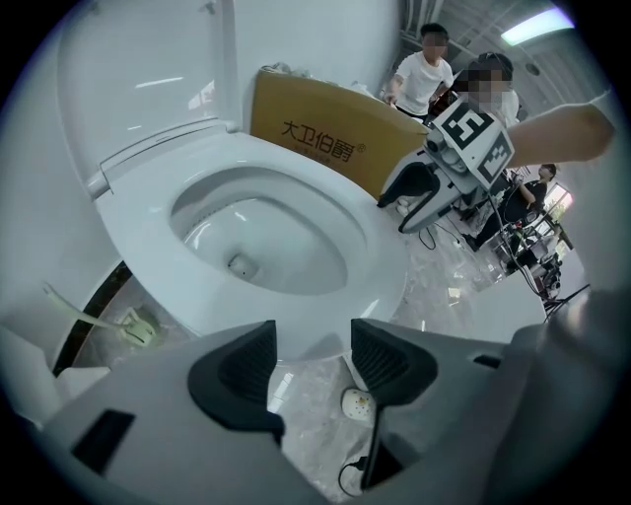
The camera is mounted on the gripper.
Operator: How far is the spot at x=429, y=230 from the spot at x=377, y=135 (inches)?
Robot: about 50 in
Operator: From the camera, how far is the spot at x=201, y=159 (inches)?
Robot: about 9 in
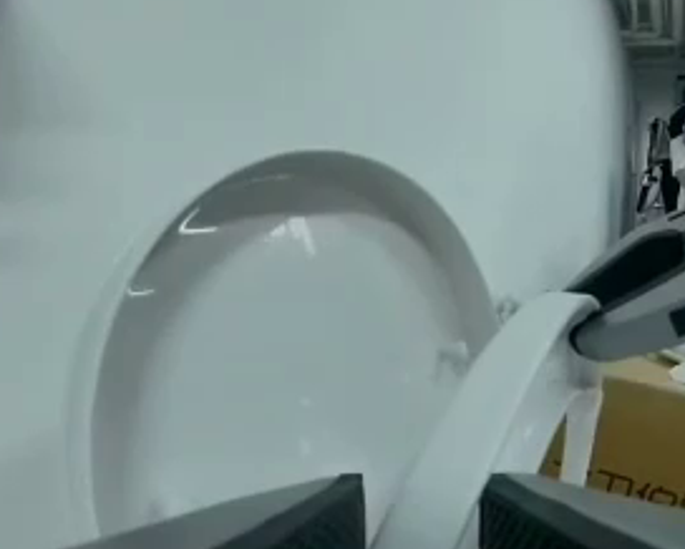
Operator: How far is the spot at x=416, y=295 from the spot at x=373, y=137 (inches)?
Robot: about 11 in
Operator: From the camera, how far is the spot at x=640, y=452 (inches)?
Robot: about 20 in
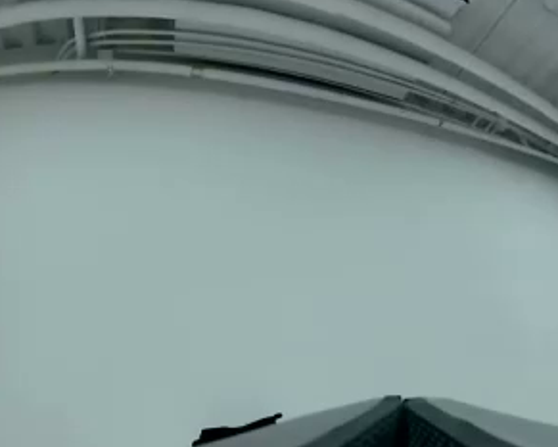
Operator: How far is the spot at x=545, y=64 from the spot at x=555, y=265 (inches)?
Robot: about 60 in
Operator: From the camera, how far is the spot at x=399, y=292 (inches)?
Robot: about 37 in
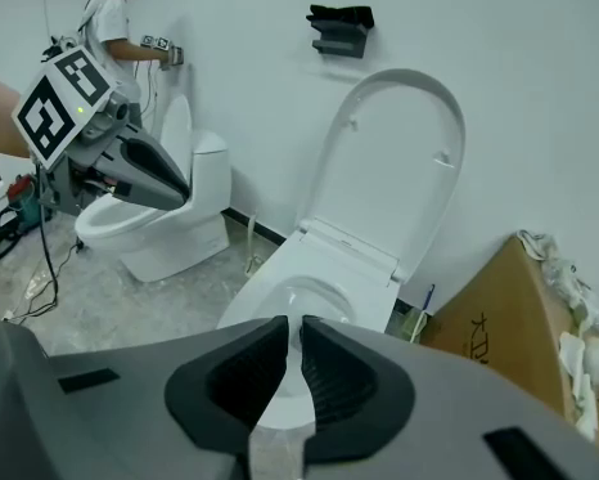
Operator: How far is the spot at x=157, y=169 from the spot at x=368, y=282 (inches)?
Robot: about 21 in
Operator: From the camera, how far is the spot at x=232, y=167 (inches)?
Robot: about 42 in
